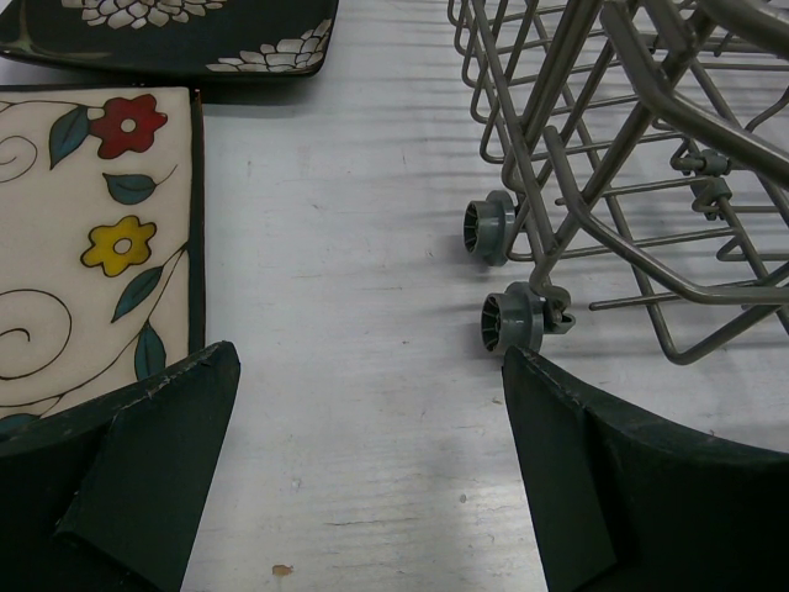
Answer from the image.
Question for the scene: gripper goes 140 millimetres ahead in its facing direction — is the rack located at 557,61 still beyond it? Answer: No
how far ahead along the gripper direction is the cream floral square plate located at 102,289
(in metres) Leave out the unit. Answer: 0.054
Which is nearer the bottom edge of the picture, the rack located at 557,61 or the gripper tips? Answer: The gripper tips
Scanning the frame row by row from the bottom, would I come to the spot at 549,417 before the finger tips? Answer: Yes
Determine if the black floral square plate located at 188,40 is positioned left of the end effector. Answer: Yes
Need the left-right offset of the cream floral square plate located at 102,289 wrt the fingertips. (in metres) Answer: left by 0.118
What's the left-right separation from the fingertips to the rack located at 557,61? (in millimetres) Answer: right by 55
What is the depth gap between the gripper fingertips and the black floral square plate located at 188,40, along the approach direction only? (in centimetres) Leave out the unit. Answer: 24.2
